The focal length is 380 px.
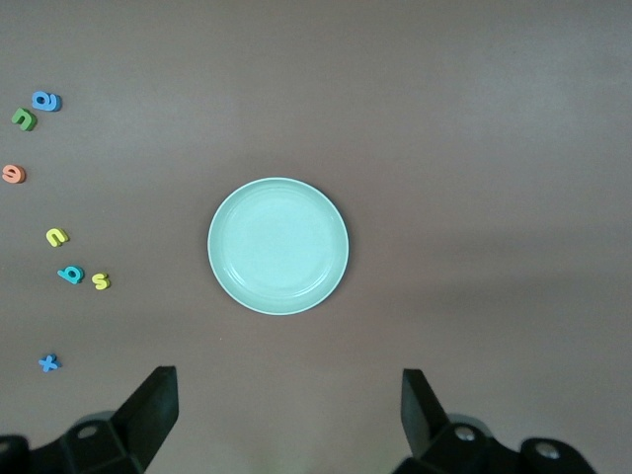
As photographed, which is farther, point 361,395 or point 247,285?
point 361,395

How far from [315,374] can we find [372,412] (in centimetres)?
11.4

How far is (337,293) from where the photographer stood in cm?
57.6

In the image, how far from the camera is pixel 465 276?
22.33 inches

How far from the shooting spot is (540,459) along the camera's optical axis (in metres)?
0.093

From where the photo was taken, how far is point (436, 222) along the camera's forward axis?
1.813 feet

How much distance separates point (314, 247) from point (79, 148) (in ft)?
1.196

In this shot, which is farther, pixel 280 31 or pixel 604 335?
pixel 604 335

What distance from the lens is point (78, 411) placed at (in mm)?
625

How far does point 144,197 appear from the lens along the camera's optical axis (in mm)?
553

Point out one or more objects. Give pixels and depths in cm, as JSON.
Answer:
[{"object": "green plate", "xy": [278, 247], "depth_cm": 55.8}]

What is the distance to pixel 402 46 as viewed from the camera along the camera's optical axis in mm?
507

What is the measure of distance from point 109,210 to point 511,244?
592 mm

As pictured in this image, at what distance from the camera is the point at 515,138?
20.78 inches

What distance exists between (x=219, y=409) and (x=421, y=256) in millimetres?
405

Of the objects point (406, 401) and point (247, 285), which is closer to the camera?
point (406, 401)

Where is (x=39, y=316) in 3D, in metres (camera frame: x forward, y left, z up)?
(0.593, 0.438, -0.122)

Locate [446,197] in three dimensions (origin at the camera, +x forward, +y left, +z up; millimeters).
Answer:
(545, -183, 58)
